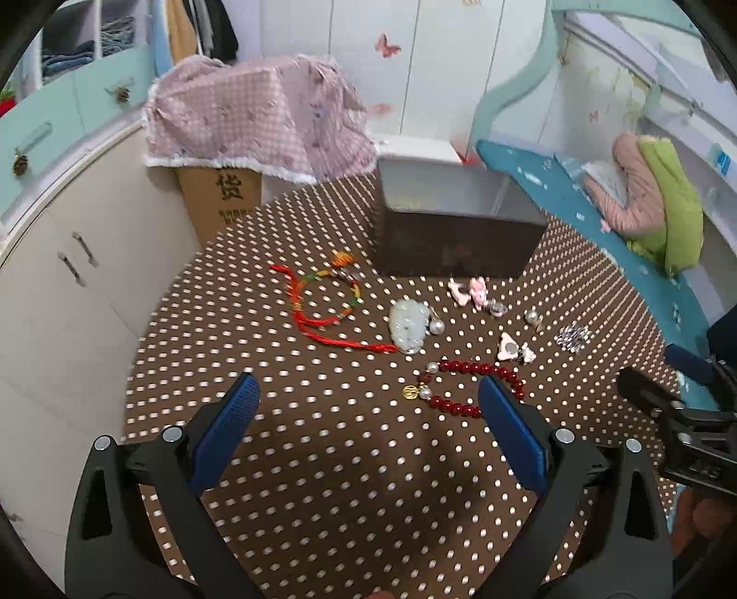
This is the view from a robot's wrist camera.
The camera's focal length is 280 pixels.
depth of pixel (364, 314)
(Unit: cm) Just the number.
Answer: 21.5
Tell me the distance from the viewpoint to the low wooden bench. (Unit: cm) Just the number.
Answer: no low wooden bench in view
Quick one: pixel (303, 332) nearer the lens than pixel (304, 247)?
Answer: yes
